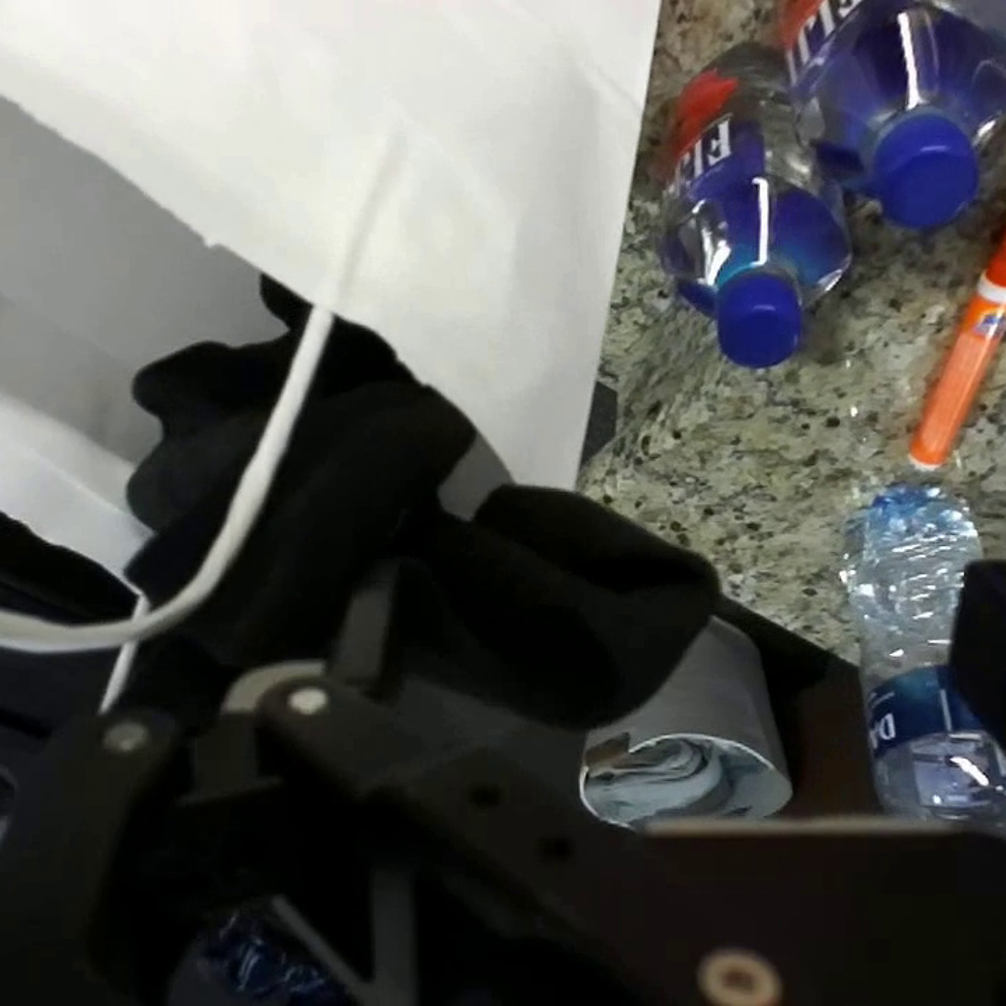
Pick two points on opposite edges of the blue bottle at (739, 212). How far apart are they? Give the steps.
Real size ≈ 6.7 cm
Endpoints: (658, 249), (821, 176)
Apparent size = √((821 − 658)² + (249 − 176)²) = 179 px
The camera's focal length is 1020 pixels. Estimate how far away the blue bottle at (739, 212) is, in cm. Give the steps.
Depth = focal length × real size ÷ apparent size = 1020 × 6.7 ÷ 179 = 38.2 cm
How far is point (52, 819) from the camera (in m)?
0.095
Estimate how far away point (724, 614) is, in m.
2.153
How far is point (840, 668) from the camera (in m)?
2.124
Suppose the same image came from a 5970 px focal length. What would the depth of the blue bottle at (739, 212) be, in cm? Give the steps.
Depth = focal length × real size ÷ apparent size = 5970 × 6.7 ÷ 179 = 223.5 cm
